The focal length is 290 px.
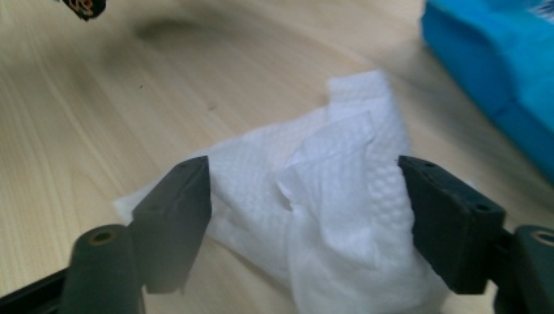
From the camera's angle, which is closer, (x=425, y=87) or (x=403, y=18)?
(x=425, y=87)

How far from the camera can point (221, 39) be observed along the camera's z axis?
0.187 m

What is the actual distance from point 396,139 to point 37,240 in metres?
0.170

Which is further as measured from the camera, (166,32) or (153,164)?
(166,32)

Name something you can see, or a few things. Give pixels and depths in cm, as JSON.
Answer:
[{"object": "white wipe", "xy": [327, 209], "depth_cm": 8.1}]

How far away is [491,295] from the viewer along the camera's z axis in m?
0.085

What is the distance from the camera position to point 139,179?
0.144m

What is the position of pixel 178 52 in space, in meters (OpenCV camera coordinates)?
(-0.065, -0.069, 0.188)

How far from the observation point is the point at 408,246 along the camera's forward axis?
0.256ft

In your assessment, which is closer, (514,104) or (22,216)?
(514,104)

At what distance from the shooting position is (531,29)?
9.7 centimetres

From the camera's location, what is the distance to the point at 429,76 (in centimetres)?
14.5

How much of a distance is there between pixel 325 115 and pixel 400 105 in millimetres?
50

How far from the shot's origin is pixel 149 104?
0.170 m

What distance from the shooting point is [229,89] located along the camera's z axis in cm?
16.4

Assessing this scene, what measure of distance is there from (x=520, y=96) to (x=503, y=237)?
0.062 meters

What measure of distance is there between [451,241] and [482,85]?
82 millimetres

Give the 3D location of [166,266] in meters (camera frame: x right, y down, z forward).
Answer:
(-0.025, 0.025, 0.064)
